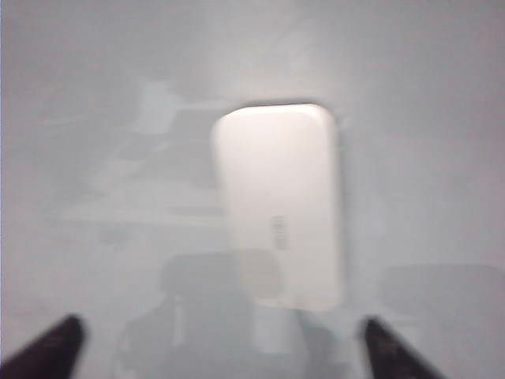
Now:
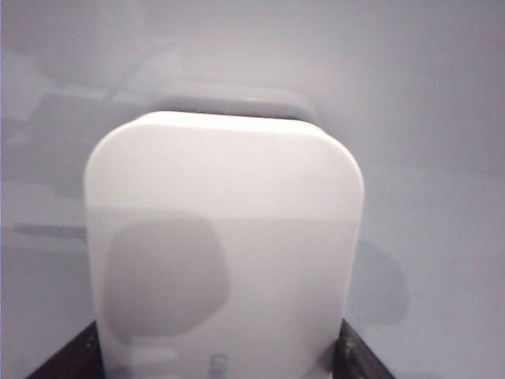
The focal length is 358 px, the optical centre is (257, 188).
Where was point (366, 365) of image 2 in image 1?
on the gripper
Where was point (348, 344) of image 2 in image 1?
on the gripper
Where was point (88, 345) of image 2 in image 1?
on the gripper
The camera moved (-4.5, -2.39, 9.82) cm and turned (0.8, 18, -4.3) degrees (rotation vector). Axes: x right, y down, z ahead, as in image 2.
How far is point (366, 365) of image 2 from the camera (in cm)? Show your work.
Same point in image 1: it moves with the camera, so can't triangulate
Estimated depth: about 7.9 cm
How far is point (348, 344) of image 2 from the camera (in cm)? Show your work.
Same point in image 1: it moves with the camera, so can't triangulate
Estimated depth: about 8.6 cm
